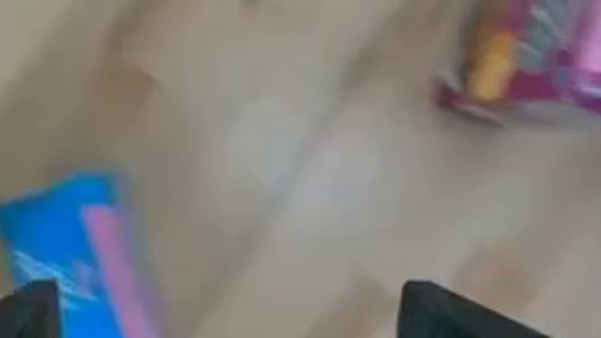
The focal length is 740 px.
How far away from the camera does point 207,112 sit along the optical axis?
37.3 cm

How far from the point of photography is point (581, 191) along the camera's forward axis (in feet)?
1.367

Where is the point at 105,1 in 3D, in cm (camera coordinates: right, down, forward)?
(-9.8, -8.4, 35.9)

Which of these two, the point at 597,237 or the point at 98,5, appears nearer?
the point at 98,5

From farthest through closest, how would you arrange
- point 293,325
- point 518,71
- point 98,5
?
point 293,325 > point 98,5 > point 518,71

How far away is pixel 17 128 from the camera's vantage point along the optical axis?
0.352 m

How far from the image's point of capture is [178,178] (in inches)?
14.59

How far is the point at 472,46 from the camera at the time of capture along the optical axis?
1.240ft

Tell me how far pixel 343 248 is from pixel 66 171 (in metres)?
0.148

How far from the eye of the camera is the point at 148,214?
0.368 meters

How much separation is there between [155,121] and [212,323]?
10.8 cm

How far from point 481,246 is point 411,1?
13.2cm

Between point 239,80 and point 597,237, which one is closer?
point 239,80

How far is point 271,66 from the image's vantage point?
379mm

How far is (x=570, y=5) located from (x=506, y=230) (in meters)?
0.146

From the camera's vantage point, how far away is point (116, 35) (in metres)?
0.361

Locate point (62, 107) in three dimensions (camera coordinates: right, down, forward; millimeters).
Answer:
(-120, -31, 356)

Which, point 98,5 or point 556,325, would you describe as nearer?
point 98,5

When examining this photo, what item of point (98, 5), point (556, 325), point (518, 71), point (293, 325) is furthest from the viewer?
point (556, 325)

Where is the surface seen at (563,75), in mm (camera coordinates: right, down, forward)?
(92, -33, 286)

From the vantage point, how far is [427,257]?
1.314ft

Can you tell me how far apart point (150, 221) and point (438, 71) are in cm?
16.7

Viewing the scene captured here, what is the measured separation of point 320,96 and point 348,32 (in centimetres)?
3.5
